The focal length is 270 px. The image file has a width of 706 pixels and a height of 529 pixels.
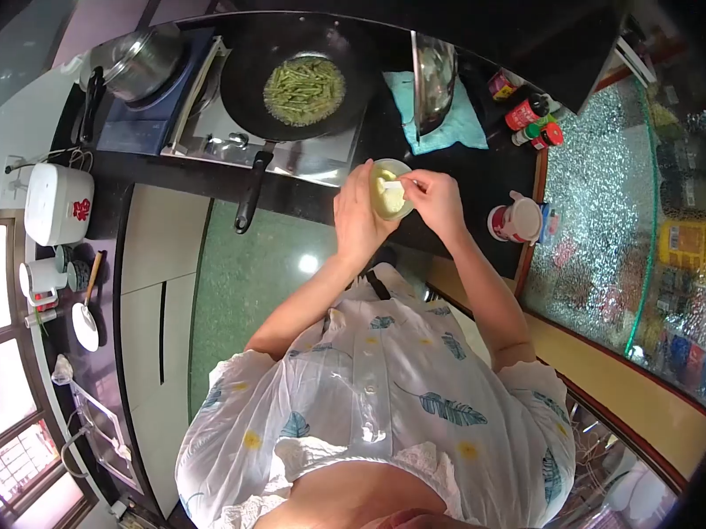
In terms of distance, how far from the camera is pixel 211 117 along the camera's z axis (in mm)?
631

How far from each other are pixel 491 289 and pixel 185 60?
88.2cm

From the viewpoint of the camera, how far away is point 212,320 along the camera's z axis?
5.016ft

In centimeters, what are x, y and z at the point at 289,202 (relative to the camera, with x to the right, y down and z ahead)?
(-15.9, -15.7, 66.1)

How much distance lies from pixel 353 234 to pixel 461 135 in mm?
484

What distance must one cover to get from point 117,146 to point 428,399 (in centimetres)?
90.7

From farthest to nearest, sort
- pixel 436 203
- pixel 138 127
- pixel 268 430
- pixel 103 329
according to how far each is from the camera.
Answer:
pixel 103 329
pixel 138 127
pixel 436 203
pixel 268 430

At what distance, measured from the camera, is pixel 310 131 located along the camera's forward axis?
2.004ft

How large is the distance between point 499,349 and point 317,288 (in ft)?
1.01

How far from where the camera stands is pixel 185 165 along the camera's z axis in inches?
25.46

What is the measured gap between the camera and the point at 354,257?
41.9 centimetres

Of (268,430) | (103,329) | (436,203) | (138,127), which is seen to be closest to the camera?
(268,430)

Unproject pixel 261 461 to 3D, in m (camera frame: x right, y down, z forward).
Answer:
(-0.076, 0.172, 0.179)

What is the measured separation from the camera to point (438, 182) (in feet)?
1.22

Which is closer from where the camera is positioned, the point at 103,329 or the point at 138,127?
the point at 138,127

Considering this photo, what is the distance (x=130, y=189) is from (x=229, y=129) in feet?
1.48

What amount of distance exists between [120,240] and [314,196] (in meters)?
0.73

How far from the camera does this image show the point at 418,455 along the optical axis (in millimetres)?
169

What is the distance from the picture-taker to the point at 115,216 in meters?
0.67

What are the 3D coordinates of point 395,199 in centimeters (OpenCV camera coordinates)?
(8.0, -12.0, 49.1)

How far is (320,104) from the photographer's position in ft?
1.87

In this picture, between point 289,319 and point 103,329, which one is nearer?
point 289,319
